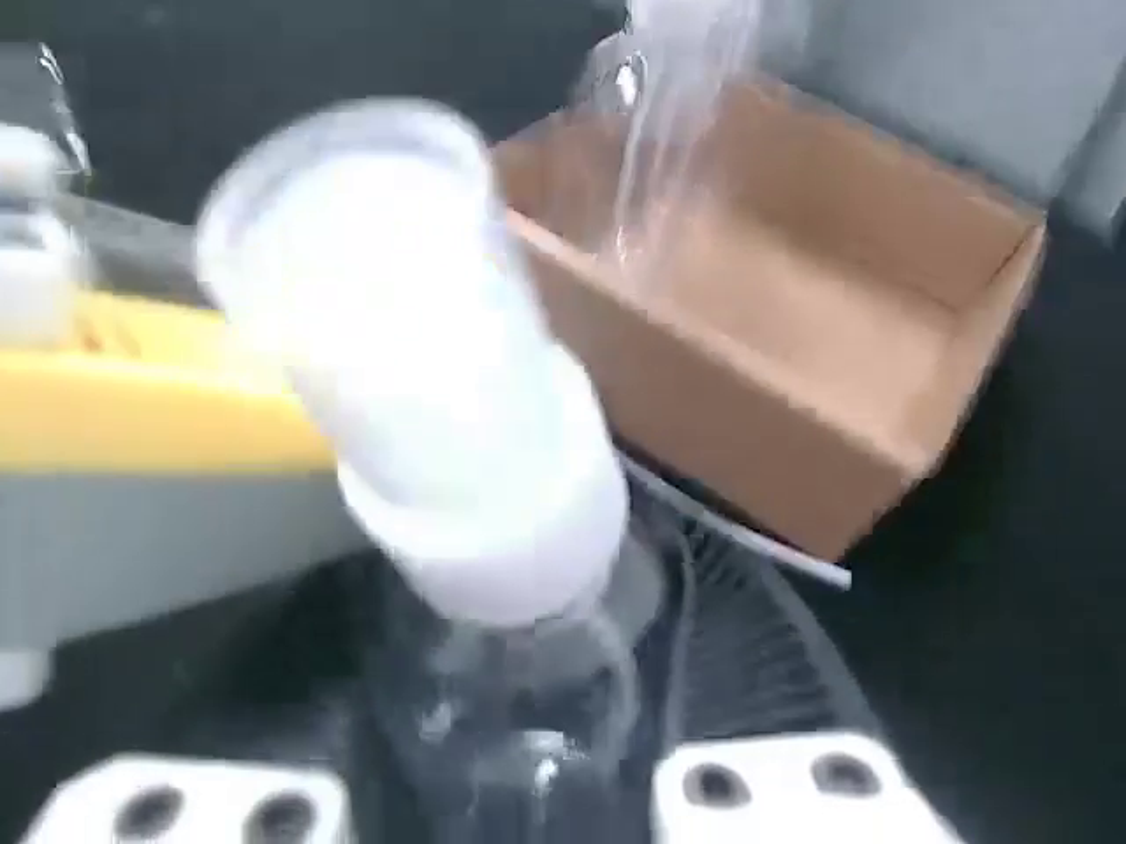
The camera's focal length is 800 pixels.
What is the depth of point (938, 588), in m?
0.23
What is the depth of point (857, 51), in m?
0.52
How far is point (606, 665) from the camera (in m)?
0.10
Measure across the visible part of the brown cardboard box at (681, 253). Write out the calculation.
Actual span ≈ 16.2 cm
Edges: (498, 156), (967, 405)
Span in pixels = √((967 − 498)² + (405 − 156)²) = 531 px
